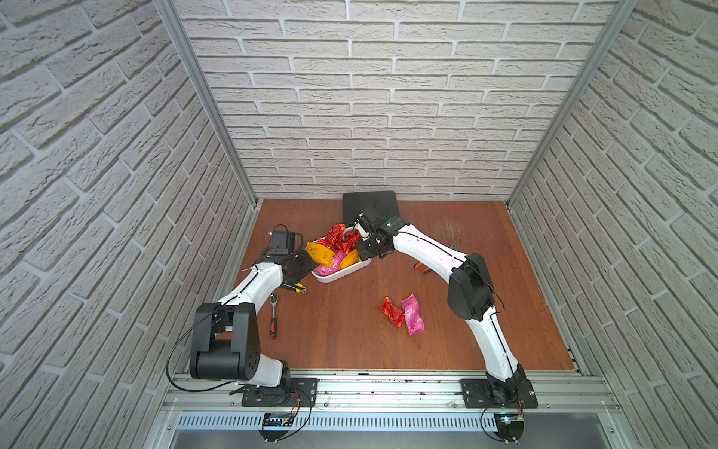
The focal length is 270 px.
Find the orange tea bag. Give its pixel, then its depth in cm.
(324, 256), 95.3 cm
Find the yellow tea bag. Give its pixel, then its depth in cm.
(352, 258), 97.2 cm
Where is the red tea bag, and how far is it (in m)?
(394, 312), 0.871 m
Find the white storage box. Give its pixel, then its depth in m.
(324, 278), 0.941 m
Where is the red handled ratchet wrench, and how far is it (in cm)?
(273, 298), 91.9 cm
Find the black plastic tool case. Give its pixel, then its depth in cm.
(386, 202), 120.6 cm
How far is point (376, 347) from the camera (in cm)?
83.7
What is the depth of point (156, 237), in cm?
69.7
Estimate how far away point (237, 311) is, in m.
0.452
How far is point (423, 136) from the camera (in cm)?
102.3
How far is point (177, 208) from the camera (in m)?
0.769
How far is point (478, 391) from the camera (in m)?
0.755
